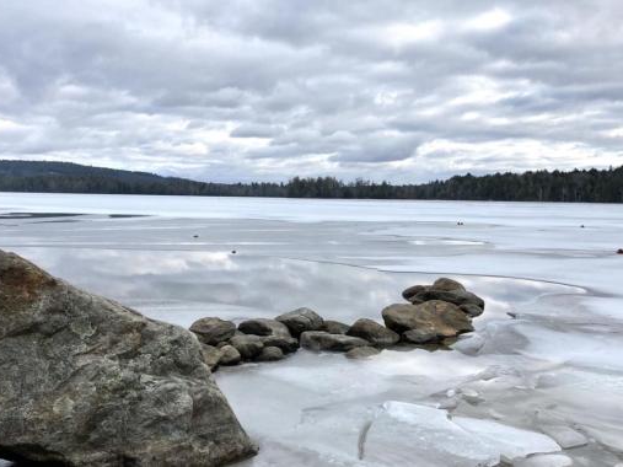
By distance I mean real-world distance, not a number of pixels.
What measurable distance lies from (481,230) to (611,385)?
29.9 m

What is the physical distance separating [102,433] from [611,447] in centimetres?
418

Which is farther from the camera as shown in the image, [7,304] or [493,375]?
[493,375]

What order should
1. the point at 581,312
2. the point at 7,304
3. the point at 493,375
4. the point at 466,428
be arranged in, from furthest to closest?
1. the point at 581,312
2. the point at 493,375
3. the point at 466,428
4. the point at 7,304

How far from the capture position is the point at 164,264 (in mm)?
18142

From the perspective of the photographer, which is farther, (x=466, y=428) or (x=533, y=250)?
(x=533, y=250)

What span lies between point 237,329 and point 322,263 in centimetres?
890

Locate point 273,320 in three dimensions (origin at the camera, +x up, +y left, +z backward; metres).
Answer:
(-1.29, 0.57, -10.42)

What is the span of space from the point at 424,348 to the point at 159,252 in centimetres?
1273

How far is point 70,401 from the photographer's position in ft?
16.7

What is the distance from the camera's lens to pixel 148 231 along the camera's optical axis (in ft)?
104

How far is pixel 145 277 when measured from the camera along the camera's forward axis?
51.8ft

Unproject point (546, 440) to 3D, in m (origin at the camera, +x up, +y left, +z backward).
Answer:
(-1.79, -2.02, -6.16)

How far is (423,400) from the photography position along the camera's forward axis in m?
7.37

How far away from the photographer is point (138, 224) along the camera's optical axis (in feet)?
125

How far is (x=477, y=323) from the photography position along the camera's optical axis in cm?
1190

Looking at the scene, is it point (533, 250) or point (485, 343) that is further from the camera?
point (533, 250)

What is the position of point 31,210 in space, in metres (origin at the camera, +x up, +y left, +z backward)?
(1.81, 22.33, -54.86)

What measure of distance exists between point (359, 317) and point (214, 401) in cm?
660

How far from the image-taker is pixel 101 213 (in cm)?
5307

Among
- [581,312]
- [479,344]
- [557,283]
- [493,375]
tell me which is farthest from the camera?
[557,283]

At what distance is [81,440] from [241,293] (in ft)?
29.8

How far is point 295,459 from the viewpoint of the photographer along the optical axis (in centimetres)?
564
